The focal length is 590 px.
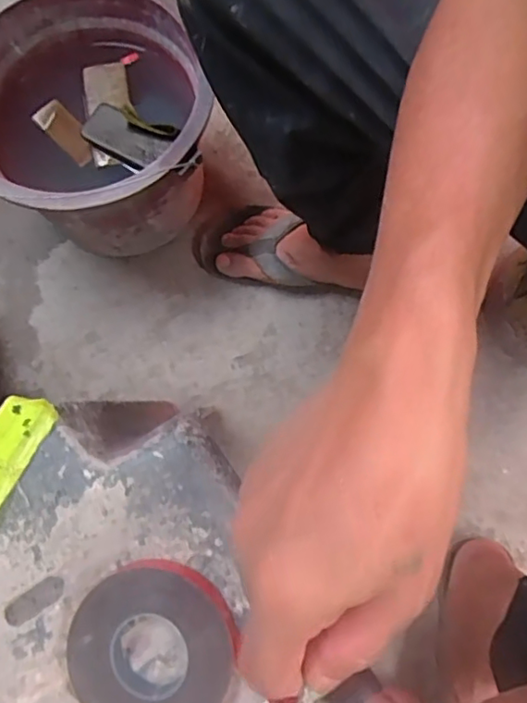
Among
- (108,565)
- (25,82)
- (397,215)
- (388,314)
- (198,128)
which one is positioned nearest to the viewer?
(388,314)

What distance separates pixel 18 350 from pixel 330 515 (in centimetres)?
62.9

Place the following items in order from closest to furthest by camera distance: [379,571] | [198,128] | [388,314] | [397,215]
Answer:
[379,571] < [388,314] < [397,215] < [198,128]

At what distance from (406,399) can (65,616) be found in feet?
0.738

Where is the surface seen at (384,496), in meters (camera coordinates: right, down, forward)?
(0.040, 0.048, 0.199)

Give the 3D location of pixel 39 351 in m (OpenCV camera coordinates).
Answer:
(-0.281, 0.000, 0.736)

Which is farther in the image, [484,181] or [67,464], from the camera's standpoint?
[67,464]

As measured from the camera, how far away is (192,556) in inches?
12.16

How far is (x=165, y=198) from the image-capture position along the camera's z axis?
2.111ft

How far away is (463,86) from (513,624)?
46.5 centimetres

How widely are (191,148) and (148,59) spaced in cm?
18.1

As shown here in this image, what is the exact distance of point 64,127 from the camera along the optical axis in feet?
2.127

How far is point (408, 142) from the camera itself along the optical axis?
0.258m

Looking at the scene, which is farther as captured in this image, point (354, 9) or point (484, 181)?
point (354, 9)

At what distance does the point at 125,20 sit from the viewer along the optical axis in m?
0.637

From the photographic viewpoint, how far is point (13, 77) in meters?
0.634

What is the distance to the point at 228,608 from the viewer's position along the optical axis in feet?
1.009

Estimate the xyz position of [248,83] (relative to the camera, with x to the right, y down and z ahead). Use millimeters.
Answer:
(-11, -195, 417)

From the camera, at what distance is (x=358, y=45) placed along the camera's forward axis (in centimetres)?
34.9

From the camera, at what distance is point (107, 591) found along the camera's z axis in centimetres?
30.0

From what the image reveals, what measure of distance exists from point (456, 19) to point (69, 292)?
1.969 feet

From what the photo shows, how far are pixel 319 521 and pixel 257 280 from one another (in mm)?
548

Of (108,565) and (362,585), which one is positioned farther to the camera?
(108,565)
